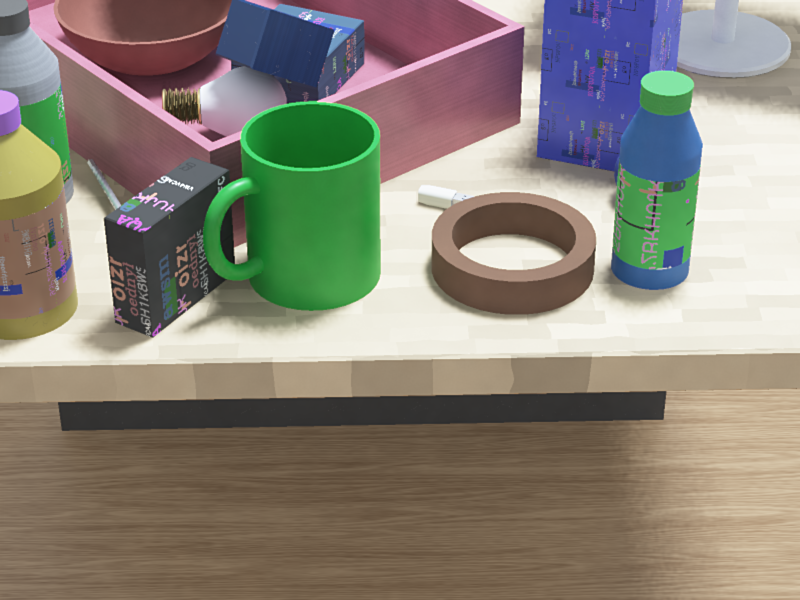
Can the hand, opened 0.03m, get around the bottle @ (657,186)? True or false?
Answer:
False.
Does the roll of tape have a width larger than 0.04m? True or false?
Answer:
True.
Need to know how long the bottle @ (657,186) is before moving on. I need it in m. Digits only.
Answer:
0.135
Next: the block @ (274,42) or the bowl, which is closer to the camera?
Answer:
block
